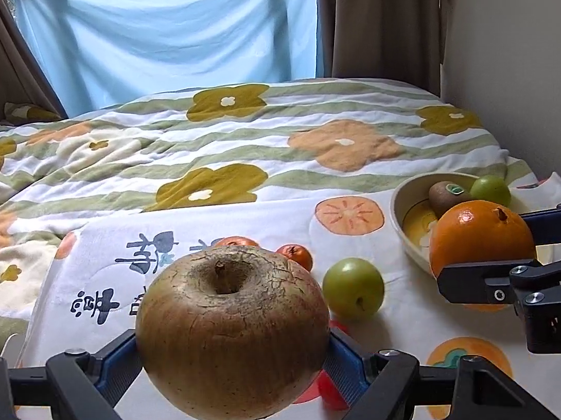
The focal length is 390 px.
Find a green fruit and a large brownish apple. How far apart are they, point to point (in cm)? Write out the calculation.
Green fruit: at (352, 285), depth ≈ 30.5 cm
Large brownish apple: at (232, 324), depth ≈ 11.3 cm
Offset across the image ≈ 9.9 cm
Depth offset = 30.5 - 11.3 = 19.2 cm
Distance = √(offset across the image² + depth offset²) = √(9.9² + 19.2²) = 21.6 cm
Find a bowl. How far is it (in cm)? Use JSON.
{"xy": [412, 215], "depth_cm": 41.3}
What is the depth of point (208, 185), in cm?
85.6
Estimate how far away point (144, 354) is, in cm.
12.3
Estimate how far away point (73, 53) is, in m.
1.449
